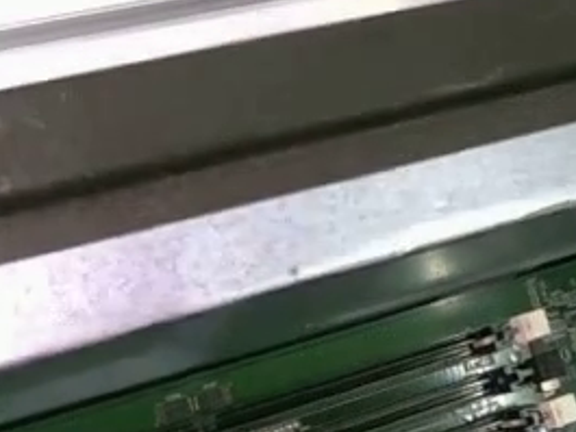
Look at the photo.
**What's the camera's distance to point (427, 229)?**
~6.3 centimetres

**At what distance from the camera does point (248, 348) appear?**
~20.3 centimetres

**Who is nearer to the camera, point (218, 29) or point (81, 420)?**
point (81, 420)

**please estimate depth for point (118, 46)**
~24.3 centimetres

